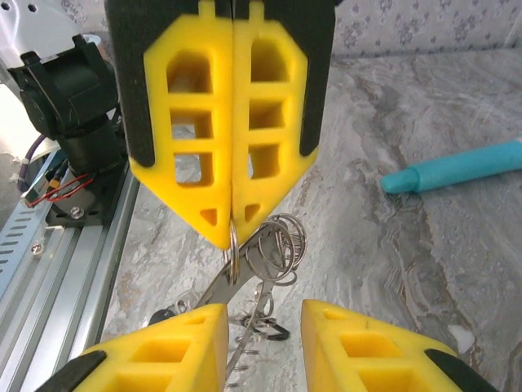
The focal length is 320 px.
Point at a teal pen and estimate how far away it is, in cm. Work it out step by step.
Pixel: (499, 158)
Edge pixels: (450, 155), (457, 183)
Apparent size = √((457 - 450)² + (183 - 155)²) = 29 px
Real size ≈ 3.2 cm
Distance = focal length · real size / apparent size = 320 · 3.2 / 29 = 35.3 cm
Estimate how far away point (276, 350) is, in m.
0.249
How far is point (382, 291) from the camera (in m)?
0.281
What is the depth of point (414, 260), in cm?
30.1
